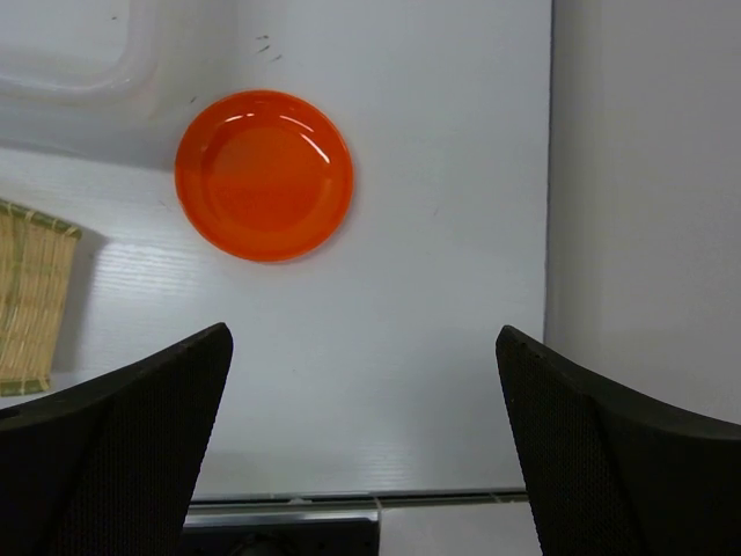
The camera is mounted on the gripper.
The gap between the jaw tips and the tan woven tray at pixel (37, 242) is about thirty-two centimetres.
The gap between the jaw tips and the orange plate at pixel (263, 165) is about thirty centimetres.
